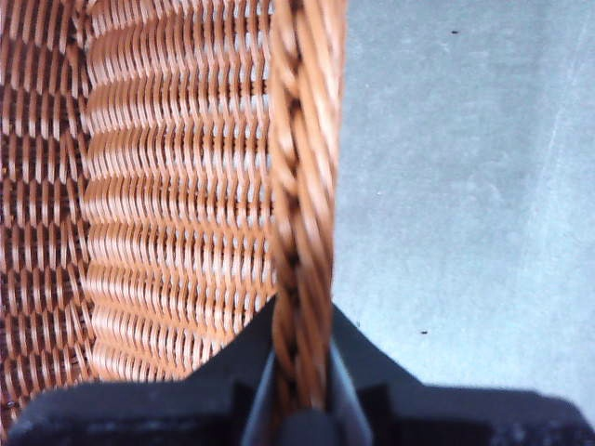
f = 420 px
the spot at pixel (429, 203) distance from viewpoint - 0.340 m.
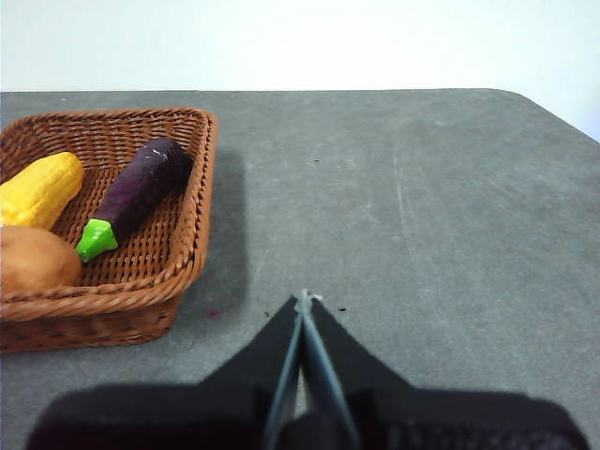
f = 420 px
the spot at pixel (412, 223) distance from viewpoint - 0.378 m.
